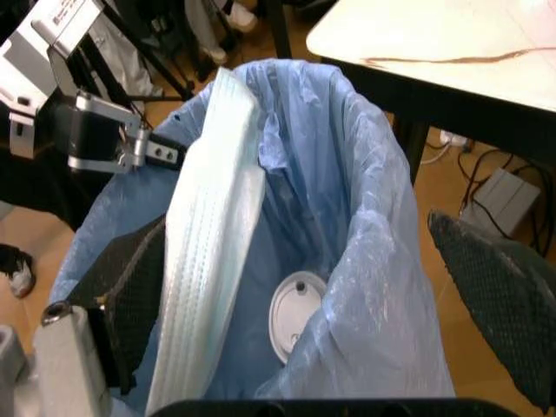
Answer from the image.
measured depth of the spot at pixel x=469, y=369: 0.755 m
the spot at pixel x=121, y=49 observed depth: 1.751 m
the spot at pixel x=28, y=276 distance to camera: 1.420 m
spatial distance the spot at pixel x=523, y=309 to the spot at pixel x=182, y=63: 2.274 m
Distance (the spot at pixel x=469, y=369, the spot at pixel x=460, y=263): 0.862 m
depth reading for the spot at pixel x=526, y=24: 0.221 m
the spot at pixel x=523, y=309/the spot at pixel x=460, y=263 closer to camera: the spot at pixel x=523, y=309
